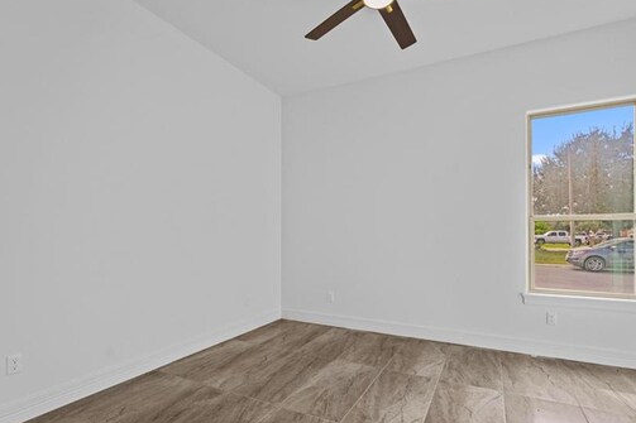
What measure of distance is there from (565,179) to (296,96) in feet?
10.5

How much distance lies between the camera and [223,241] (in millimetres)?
3559

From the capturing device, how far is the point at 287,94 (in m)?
4.45

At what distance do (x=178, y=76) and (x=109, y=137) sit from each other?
925 millimetres

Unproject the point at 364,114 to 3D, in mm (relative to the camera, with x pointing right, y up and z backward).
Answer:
(565, 1141, -3957)

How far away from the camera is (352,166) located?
4.01 metres

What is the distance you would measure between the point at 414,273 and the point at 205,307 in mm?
2210

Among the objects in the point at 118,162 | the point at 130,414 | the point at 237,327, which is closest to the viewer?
the point at 130,414

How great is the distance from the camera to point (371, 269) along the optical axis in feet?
12.5

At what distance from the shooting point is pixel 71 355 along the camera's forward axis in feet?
7.52

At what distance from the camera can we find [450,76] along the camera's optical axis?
3.47m

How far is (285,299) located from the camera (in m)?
4.33

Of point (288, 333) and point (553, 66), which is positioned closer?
point (553, 66)

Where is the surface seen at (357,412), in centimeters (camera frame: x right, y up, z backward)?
(26, -131, -207)

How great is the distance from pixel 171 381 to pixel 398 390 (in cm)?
176

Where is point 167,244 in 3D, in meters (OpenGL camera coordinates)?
(-1.33, -0.30, -2.99)

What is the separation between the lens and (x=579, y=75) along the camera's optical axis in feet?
9.52

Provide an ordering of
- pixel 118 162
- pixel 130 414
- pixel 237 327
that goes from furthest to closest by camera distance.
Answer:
pixel 237 327, pixel 118 162, pixel 130 414

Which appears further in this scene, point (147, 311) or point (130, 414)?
point (147, 311)

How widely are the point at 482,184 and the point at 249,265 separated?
106 inches

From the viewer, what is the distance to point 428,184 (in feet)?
11.5

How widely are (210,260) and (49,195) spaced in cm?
145

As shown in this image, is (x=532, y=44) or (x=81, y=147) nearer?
(x=81, y=147)
